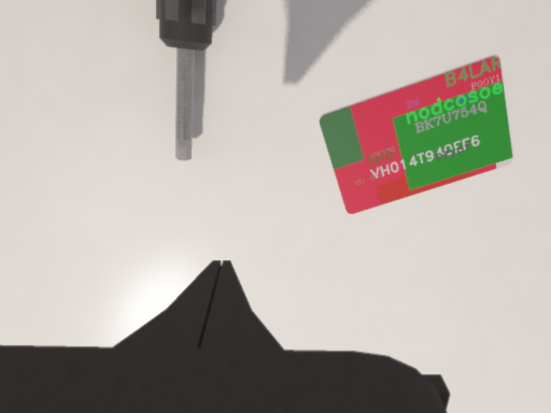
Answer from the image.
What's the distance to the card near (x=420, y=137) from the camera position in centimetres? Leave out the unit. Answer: 19.9
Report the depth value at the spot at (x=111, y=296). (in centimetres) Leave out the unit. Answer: 23.2
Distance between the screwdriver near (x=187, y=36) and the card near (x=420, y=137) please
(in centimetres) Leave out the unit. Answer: 11.6
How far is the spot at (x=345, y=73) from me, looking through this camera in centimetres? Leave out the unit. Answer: 18.9
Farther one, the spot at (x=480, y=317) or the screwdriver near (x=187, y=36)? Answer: spot at (x=480, y=317)
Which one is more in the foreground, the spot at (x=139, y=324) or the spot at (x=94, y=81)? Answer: spot at (x=94, y=81)
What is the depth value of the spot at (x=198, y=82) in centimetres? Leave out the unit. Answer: 18.9
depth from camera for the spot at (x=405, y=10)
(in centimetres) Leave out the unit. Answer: 17.9
